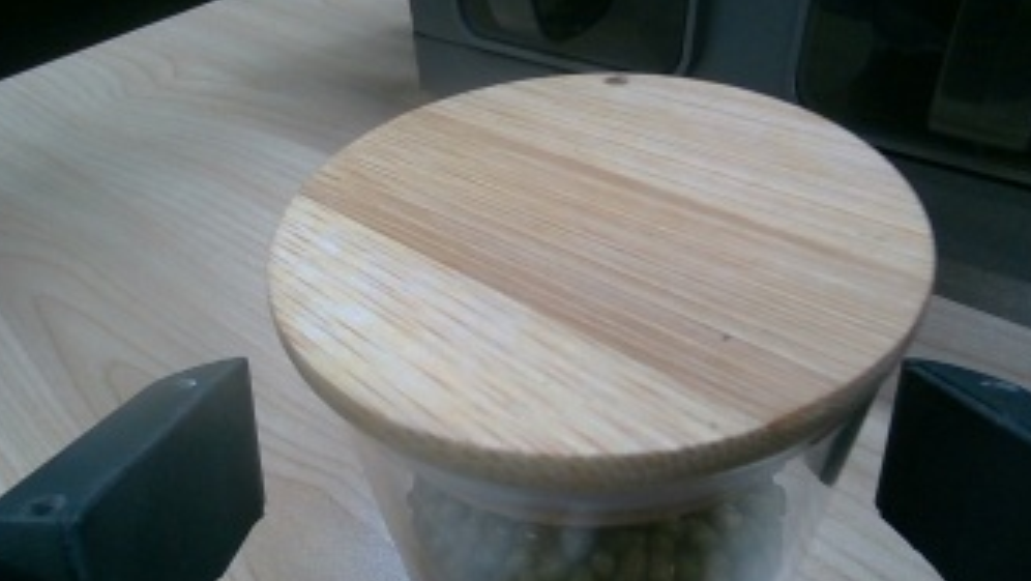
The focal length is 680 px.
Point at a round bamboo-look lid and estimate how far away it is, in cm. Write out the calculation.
Pixel: (600, 265)
Edge pixels: (271, 282), (930, 282)
Apparent span = 930 − 271 = 659 px
Real span ≈ 9.6 cm
Distance = focal length × real span ÷ apparent span = 680 × 9.6 ÷ 659 = 9.9 cm
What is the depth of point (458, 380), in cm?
8.8
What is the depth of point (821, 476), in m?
0.083
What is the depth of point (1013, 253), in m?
0.194
